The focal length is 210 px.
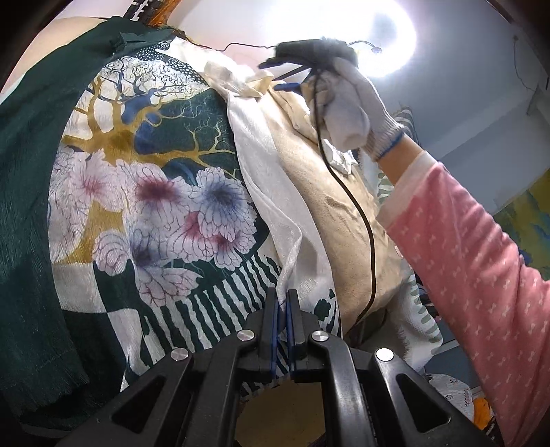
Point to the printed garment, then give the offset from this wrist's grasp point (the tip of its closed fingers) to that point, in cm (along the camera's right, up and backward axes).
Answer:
[144, 193], offset (-8.0, 6.2, 2.4)

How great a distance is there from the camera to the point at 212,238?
5.22 inches

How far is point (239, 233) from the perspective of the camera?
0.153m

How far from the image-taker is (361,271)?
292mm

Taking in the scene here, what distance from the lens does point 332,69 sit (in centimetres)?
20.9

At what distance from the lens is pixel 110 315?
2.69 inches

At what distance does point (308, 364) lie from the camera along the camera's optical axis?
68 mm

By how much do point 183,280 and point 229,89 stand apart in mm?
263

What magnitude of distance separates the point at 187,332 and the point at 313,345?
65 millimetres

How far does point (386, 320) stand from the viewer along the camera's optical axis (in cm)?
87.2

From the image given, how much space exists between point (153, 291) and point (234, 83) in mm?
299

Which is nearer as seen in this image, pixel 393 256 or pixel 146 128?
pixel 146 128

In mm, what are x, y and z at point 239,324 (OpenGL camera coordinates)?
(-24, -52, -121)

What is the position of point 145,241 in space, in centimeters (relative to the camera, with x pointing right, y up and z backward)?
(-7.1, -0.2, -9.7)

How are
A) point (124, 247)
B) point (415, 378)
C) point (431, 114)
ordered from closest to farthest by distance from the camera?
point (415, 378)
point (124, 247)
point (431, 114)

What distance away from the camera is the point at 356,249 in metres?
0.307

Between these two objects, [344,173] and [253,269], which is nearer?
[253,269]

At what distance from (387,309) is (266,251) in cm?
90.3
